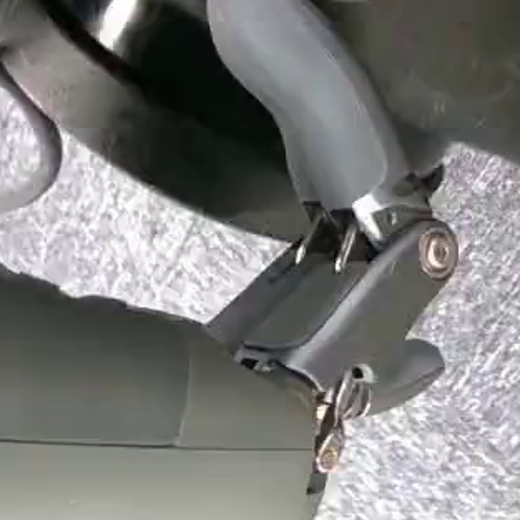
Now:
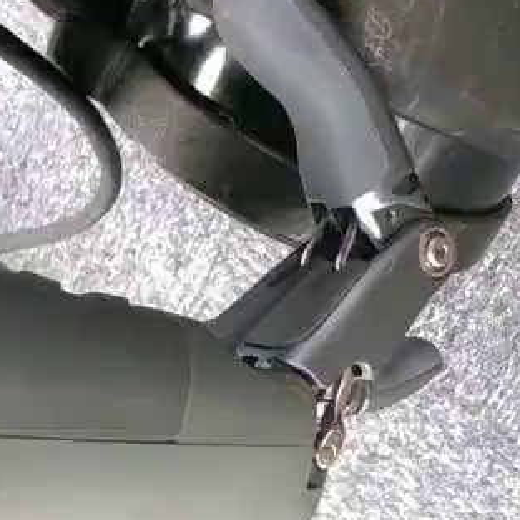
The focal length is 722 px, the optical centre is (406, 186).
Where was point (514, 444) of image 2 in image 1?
[476, 432]
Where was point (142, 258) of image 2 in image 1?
[117, 224]
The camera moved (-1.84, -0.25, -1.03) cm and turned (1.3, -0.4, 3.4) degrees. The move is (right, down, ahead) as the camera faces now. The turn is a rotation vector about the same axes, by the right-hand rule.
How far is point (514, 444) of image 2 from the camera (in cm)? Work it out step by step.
Match in image 1: (476, 432)
Lens distortion: small
Without the rotation = (476, 432) rotated by (-1.3, 0.4, -3.4) degrees = (497, 446)
Shift in x = 497 - 514 = -17 px
Pixels from centre = 497 - 406 = 91 px
Depth = (focal length * move right - pixels from centre * move ahead) / shift = (722 * (-1.84) - 91 * (-1.03)) / (-17) = (-1328.48 - (-93.73)) / (-17) = -1234.75 / (-17) = 72.6 cm
